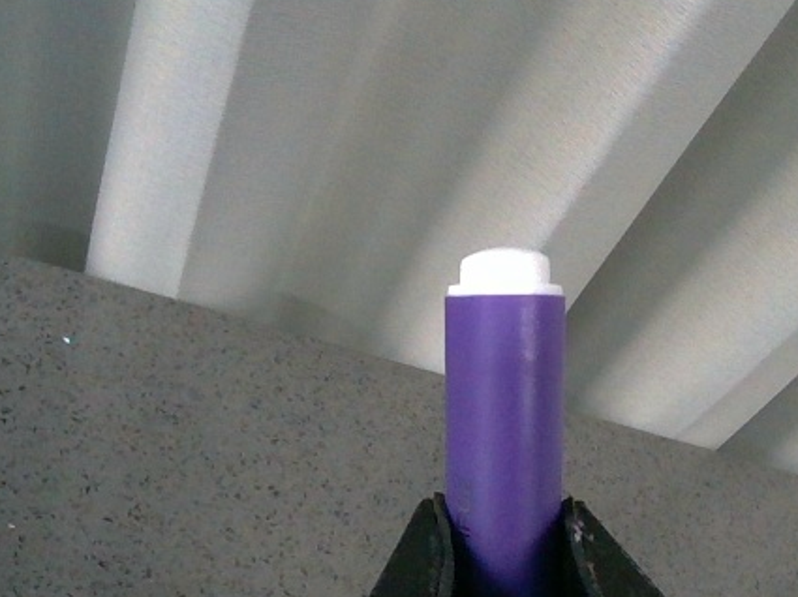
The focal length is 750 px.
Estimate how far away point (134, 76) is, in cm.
29.8
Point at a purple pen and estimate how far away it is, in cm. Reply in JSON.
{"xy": [506, 314], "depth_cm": 8.7}
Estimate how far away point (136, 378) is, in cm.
32.0
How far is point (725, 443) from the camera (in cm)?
49.8
